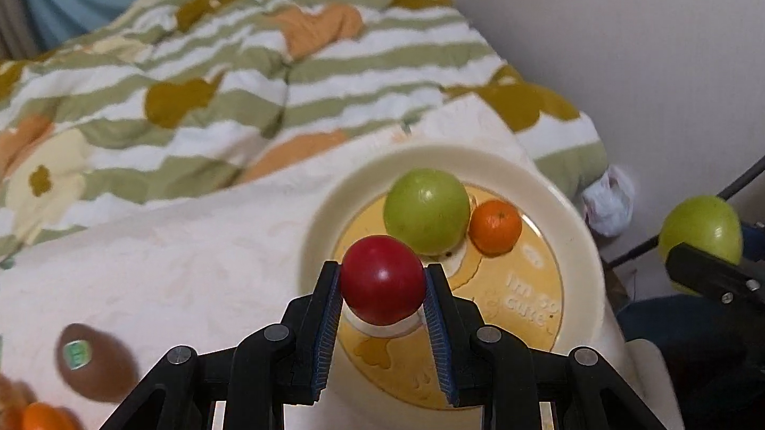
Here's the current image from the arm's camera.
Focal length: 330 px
Relative to the small green apple, the plate seen at (x=573, y=236) is on the right in the image.
Vertical direction of the small green apple from the red fruit seen at (x=384, y=279) in the frame: up
The depth of the small green apple relative to the red fruit seen at (x=384, y=279), from the camera's perspective: farther.
